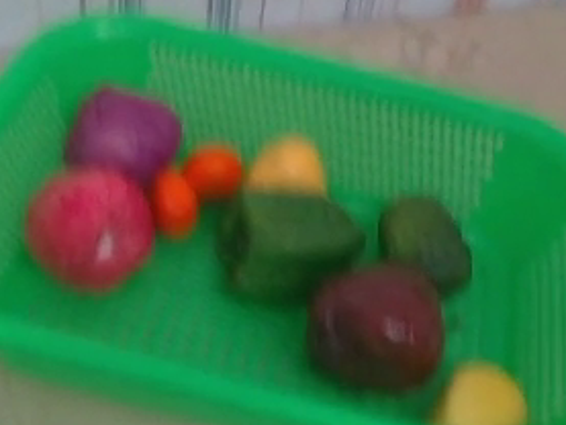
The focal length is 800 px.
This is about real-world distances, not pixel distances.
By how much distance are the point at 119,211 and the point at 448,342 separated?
0.215 meters

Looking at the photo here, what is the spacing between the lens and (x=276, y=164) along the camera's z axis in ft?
1.684

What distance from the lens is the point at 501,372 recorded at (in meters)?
0.485

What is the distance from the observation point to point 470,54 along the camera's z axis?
72.5 cm

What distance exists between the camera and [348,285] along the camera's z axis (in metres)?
0.435

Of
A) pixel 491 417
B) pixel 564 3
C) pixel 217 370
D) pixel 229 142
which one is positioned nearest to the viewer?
pixel 491 417

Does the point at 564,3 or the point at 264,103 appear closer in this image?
the point at 264,103

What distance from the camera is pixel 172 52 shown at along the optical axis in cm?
53.4

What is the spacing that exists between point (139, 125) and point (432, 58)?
31.8 cm

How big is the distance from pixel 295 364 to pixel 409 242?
10.1 centimetres

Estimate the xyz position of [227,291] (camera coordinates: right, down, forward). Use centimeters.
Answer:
(-3.4, 4.9, 50.1)

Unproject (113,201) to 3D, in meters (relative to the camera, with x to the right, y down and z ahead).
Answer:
(-0.096, -0.006, 0.454)

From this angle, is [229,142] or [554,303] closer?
[554,303]

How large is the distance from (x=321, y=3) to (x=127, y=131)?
321 mm

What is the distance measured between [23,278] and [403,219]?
23.5 cm

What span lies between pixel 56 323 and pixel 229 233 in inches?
4.51

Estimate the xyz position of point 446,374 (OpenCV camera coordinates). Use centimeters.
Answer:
(9.9, 9.8, 47.8)

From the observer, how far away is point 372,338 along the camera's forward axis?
1.370 feet

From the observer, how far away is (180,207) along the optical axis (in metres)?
0.497

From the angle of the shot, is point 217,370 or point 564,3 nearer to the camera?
point 217,370

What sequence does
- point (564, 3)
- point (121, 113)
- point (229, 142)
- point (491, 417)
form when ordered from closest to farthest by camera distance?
1. point (491, 417)
2. point (121, 113)
3. point (229, 142)
4. point (564, 3)

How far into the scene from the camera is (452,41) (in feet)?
2.410

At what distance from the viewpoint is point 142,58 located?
0.537 m
